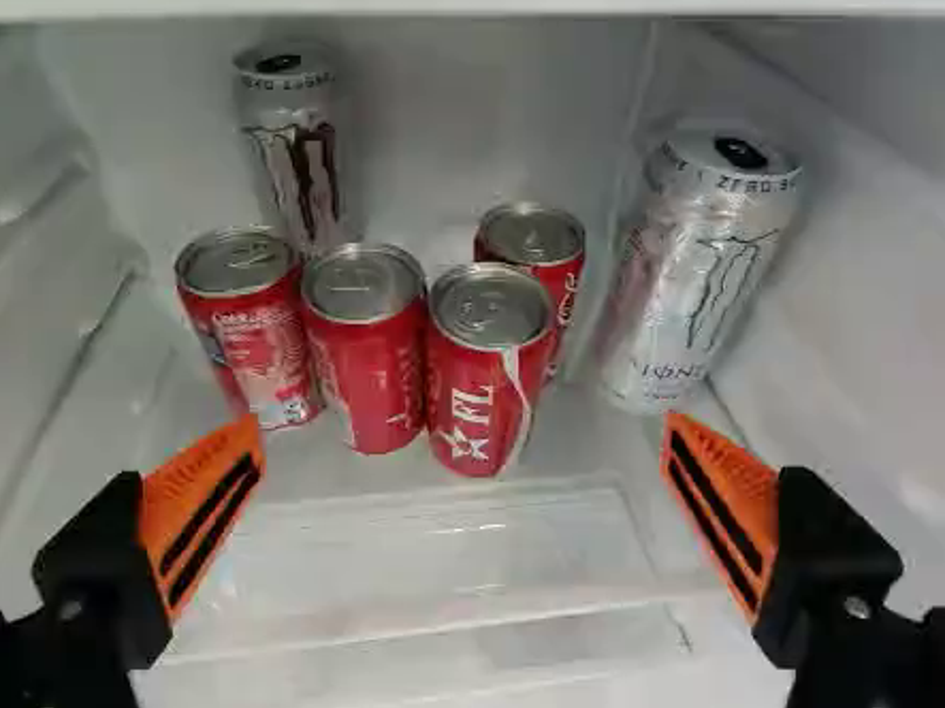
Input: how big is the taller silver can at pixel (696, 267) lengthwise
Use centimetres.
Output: I'd put the taller silver can at pixel (696, 267) at 15.2 centimeters.
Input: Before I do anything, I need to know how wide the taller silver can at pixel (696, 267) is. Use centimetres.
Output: roughly 6.4 centimeters
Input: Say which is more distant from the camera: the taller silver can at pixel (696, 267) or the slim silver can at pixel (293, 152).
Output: Probably the slim silver can.
